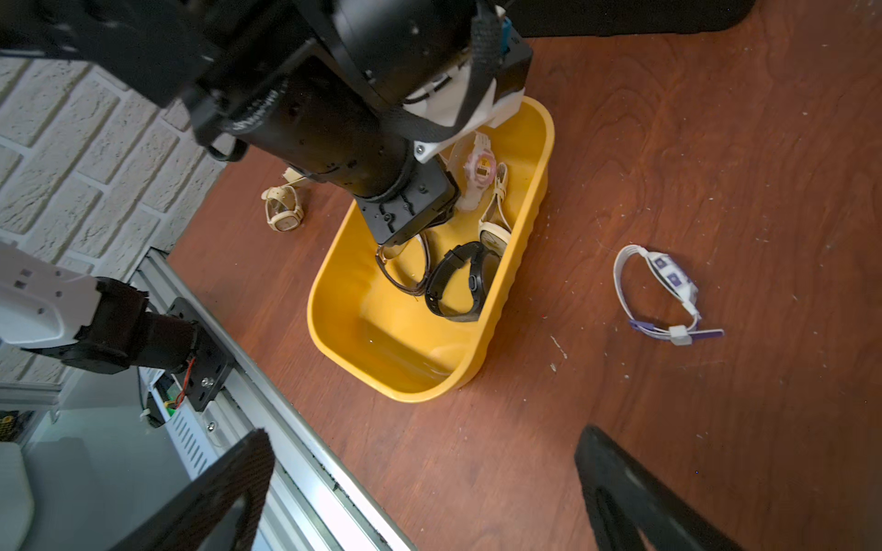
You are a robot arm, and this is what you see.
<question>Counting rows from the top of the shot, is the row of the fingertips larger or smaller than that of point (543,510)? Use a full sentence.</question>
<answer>The row number is smaller for the fingertips.</answer>
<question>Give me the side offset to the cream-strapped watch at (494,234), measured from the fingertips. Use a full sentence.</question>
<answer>Taken left-right from the claw, the cream-strapped watch at (494,234) is located 53 mm to the right.</answer>
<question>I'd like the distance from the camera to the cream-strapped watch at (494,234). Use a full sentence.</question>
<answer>Seen from the camera, the cream-strapped watch at (494,234) lies at a depth of 257 mm.</answer>
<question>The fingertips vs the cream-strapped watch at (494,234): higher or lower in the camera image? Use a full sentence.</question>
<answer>In the camera image, the fingertips appear lower than the cream-strapped watch at (494,234).</answer>
